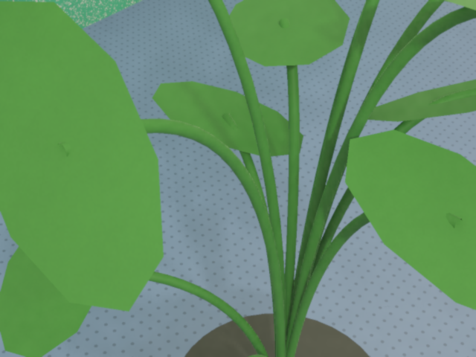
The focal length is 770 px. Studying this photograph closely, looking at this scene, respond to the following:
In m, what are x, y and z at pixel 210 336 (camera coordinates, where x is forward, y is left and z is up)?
(0.387, 0.014, -0.079)

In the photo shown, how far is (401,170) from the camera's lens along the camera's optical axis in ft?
0.783

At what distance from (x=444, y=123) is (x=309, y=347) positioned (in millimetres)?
377

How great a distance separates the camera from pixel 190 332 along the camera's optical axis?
0.506m

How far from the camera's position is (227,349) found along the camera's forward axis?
0.381m

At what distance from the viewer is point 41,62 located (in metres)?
0.188

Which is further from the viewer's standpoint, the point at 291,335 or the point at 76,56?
the point at 291,335

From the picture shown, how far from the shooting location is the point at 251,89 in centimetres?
25.0

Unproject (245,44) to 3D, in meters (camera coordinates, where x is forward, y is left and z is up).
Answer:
(0.276, -0.003, 0.048)

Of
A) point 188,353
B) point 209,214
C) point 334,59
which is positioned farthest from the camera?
point 334,59

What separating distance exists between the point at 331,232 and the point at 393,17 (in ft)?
2.019

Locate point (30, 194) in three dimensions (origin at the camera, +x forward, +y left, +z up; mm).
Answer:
(188, 50, -4)

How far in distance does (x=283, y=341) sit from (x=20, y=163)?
17.2cm

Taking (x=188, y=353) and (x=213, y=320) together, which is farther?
(x=213, y=320)

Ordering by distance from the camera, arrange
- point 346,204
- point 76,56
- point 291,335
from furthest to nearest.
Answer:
1. point 291,335
2. point 346,204
3. point 76,56

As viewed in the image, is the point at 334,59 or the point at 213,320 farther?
the point at 334,59

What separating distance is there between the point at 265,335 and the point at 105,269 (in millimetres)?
219

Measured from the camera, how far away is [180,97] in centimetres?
35.8

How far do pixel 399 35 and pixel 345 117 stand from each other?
17.5 cm

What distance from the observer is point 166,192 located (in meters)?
0.616

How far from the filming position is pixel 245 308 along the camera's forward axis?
52.4cm

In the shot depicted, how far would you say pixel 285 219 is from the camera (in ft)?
1.953
